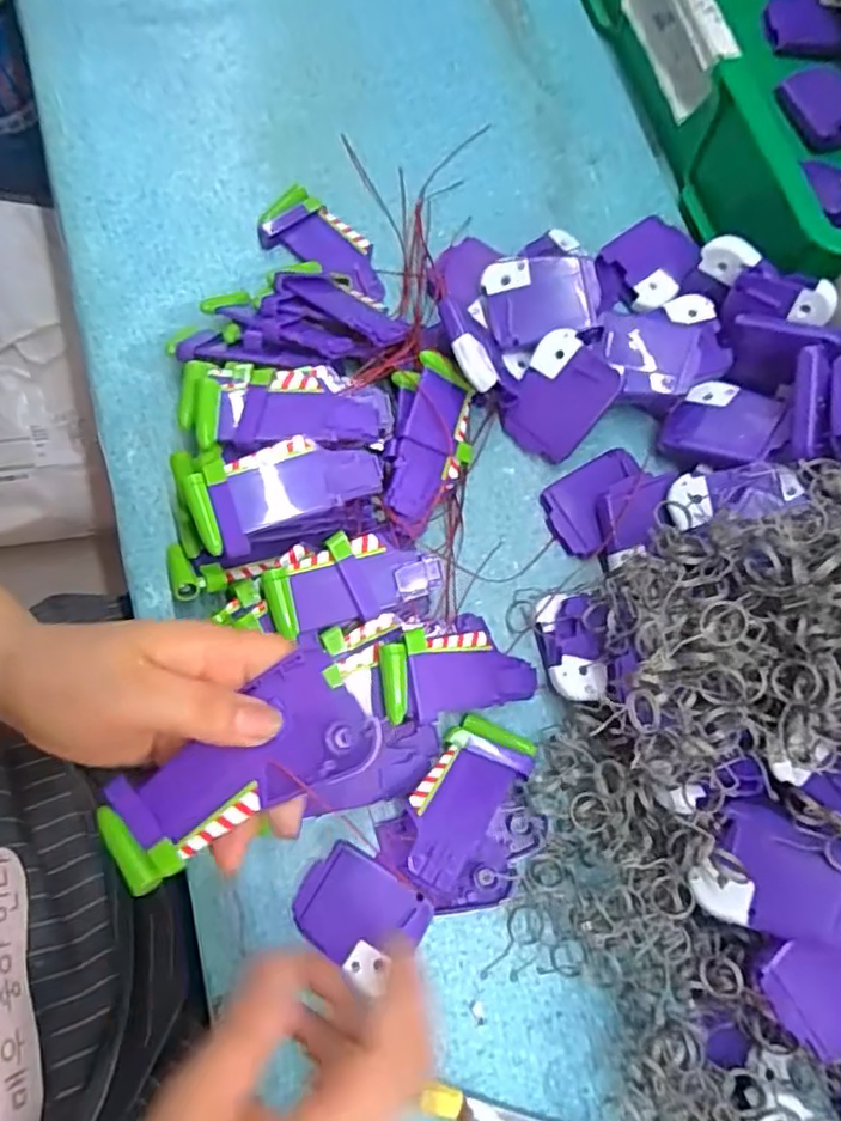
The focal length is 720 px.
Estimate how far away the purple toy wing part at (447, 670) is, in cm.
36.6
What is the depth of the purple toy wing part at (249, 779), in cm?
28.9
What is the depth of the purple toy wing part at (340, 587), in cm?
36.2
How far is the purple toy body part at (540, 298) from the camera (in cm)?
41.2
